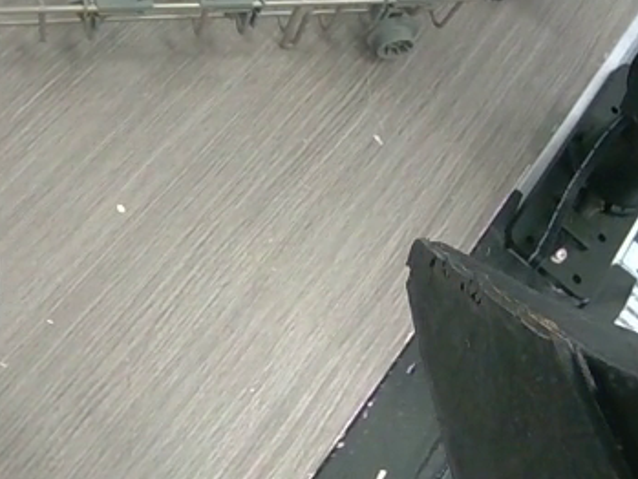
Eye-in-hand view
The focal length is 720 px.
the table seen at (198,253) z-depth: 17.5 in
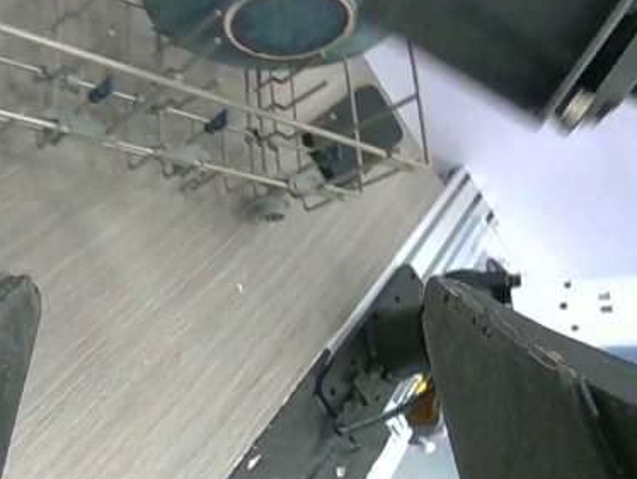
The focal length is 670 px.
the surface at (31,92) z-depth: 18.3 in
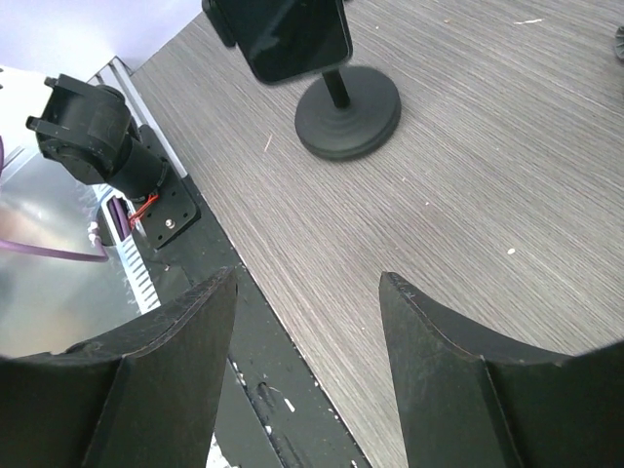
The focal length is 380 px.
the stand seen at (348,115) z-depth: 15.3 in
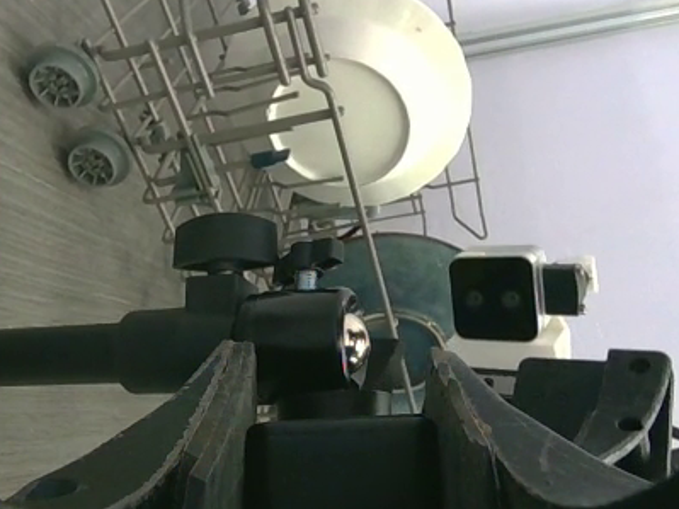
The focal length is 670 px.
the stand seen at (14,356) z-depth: 7.1 in
